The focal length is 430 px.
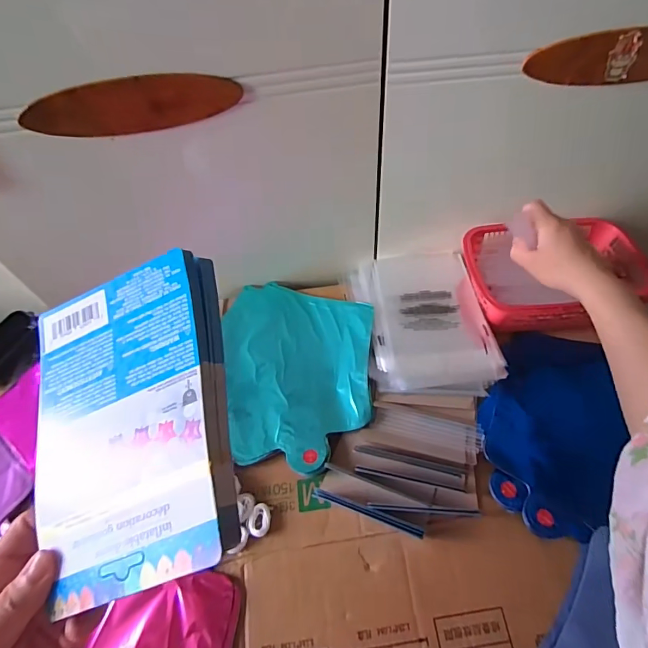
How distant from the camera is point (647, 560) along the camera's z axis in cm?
29.5

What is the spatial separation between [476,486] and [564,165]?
497mm

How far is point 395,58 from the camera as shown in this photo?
25.03 inches

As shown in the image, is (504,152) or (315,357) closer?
(315,357)

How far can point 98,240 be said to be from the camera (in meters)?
0.512

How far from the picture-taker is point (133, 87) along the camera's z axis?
39.0cm

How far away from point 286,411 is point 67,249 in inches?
12.10

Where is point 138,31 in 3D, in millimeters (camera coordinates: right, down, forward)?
(-217, -342, 514)

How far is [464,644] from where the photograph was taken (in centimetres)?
39.2

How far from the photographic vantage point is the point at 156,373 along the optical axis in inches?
9.80

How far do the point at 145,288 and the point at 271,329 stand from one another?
306mm

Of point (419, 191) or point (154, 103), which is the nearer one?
point (154, 103)

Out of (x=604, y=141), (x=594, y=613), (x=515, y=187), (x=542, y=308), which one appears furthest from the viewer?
(x=515, y=187)

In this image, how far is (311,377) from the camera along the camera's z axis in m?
0.533

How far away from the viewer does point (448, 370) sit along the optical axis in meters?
0.522

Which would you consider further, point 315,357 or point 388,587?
point 315,357

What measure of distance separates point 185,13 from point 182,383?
1.785ft

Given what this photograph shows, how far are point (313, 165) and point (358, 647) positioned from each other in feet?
2.003

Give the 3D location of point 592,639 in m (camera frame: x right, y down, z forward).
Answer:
(0.241, 0.282, 0.378)

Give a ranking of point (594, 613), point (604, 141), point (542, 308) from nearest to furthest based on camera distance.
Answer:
point (594, 613) → point (542, 308) → point (604, 141)

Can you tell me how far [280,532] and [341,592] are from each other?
83 millimetres

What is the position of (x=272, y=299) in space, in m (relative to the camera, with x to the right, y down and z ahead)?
(-0.072, -0.034, 0.612)

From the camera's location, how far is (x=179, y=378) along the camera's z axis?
240 millimetres
